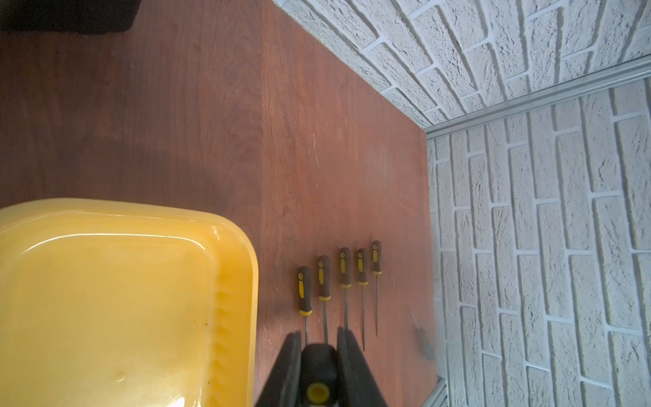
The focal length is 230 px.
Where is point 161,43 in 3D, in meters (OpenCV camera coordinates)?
(-0.157, -0.151, 0.224)

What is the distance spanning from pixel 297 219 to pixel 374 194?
216 mm

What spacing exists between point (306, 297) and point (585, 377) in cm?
67.7

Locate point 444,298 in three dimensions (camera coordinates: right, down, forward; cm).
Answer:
(38.4, 26.6, 70.9)

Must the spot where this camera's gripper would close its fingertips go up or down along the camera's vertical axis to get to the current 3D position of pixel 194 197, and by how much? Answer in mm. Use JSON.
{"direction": "up", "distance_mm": 60}

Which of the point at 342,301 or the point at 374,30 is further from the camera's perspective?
the point at 374,30

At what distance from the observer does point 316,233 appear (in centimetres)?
35.0

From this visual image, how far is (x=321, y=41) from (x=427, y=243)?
56.6cm

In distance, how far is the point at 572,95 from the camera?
0.537 m

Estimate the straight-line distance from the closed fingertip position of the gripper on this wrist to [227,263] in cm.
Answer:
15.8

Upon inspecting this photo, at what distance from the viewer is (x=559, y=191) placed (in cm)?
54.8

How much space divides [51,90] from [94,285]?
0.463 feet

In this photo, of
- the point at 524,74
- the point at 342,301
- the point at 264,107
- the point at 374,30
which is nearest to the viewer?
the point at 264,107

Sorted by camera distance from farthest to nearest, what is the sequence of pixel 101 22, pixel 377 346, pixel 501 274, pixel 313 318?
pixel 501 274, pixel 377 346, pixel 313 318, pixel 101 22

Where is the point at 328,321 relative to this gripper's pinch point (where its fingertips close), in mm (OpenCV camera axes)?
(12, 115, 260)

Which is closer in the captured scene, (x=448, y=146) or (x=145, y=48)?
(x=145, y=48)

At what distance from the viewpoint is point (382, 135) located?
52.6cm

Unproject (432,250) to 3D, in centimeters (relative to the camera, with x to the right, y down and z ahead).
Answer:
(36.4, 12.9, 74.1)

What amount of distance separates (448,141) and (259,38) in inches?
25.36

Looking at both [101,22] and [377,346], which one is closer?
[101,22]

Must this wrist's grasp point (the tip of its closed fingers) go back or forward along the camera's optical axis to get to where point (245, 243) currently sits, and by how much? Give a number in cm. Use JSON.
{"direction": "forward", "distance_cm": 10.5}

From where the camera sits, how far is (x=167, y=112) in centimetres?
22.2

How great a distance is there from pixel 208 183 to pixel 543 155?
2.506ft

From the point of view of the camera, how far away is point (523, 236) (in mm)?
589

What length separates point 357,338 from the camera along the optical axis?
1.321ft

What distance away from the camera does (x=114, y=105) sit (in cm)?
19.5

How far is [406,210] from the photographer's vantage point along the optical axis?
58.7 cm
